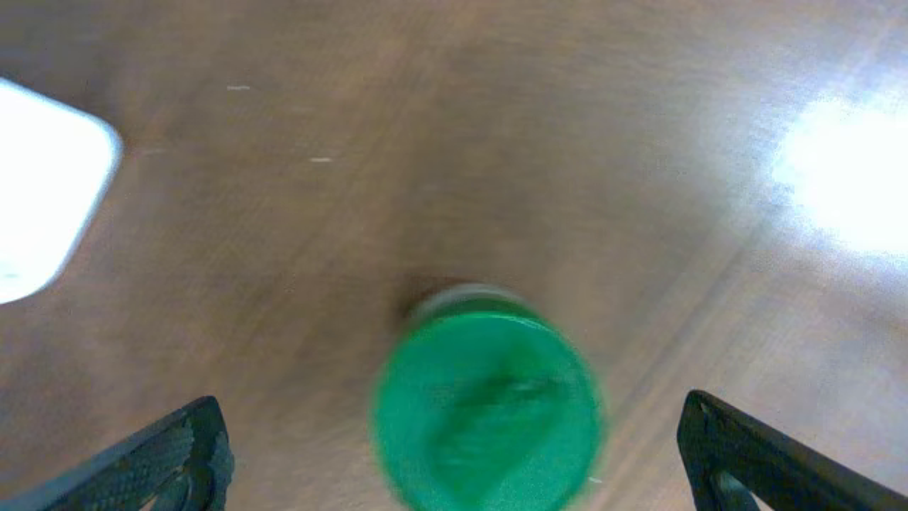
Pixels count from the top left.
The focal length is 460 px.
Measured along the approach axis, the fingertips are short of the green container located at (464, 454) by 1 in.
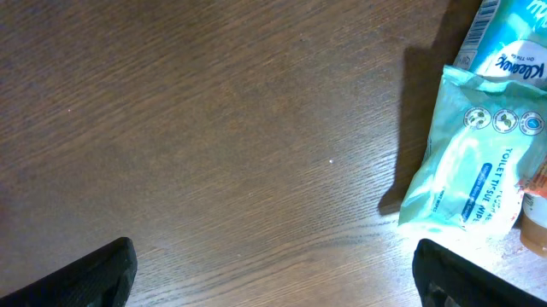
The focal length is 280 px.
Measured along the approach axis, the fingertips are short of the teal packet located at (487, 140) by 3 in.
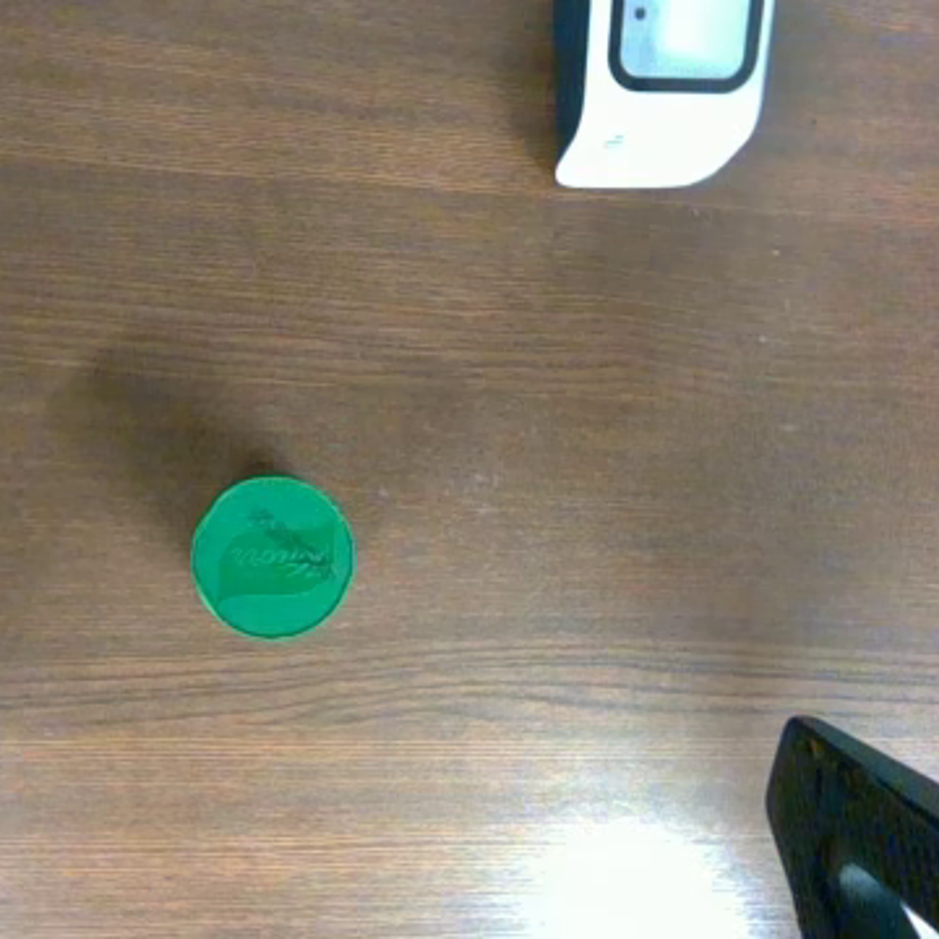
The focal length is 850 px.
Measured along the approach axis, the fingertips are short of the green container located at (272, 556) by 9 in.
